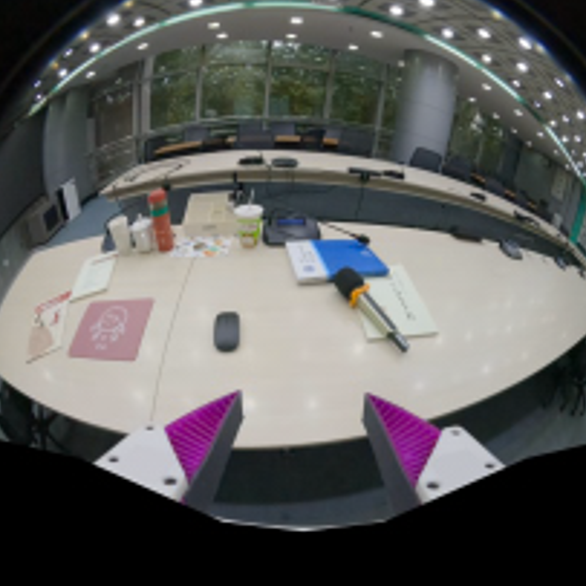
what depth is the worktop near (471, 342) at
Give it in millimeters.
Roughly 575 mm.
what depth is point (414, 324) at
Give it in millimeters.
Roughly 606 mm.
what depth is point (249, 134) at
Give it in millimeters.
Roughly 2440 mm.
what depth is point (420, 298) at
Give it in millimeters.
Roughly 685 mm.
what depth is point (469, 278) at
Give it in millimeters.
Roughly 819 mm.
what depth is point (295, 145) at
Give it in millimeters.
Roughly 3438 mm.
